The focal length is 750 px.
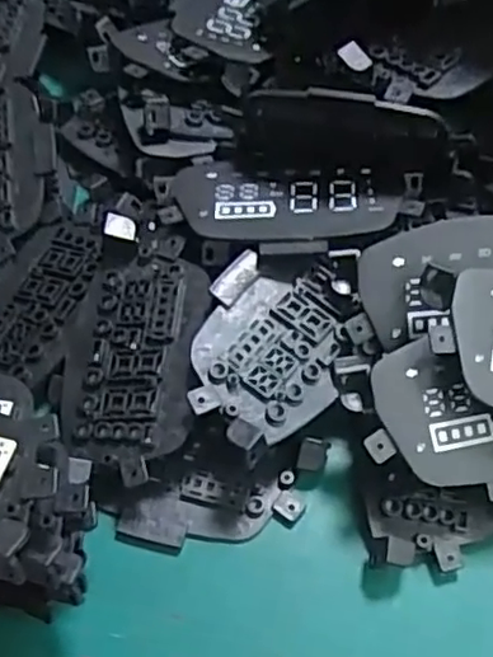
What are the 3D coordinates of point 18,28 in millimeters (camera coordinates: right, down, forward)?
(-125, -161, 450)

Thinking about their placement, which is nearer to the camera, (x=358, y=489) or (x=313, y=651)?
(x=313, y=651)

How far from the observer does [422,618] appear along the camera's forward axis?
0.282 meters

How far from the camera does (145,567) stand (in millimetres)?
296

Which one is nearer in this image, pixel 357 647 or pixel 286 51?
pixel 357 647

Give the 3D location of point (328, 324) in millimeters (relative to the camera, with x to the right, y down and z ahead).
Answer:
(35, 0, 323)

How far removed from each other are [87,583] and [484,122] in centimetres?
28.1

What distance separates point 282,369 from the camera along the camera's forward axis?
0.310m

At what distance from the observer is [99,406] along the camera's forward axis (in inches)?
12.34

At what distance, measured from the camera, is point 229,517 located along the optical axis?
0.305 metres

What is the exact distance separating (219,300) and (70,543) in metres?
0.116

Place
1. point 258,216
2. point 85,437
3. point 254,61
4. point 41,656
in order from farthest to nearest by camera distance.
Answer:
point 254,61, point 258,216, point 85,437, point 41,656

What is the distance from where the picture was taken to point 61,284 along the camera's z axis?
0.357 metres

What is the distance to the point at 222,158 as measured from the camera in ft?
1.258

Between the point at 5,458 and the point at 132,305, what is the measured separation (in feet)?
0.353

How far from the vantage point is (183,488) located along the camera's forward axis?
0.311 m

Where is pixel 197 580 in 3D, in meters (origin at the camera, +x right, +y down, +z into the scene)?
(-0.020, 0.103, 0.295)

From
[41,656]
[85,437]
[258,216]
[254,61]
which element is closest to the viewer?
[41,656]

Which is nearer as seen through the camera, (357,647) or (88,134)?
(357,647)

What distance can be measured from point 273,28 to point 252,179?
104mm

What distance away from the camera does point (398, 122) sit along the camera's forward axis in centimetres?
34.2

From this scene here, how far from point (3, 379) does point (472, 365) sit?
0.173 meters

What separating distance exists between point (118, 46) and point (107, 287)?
0.139 m
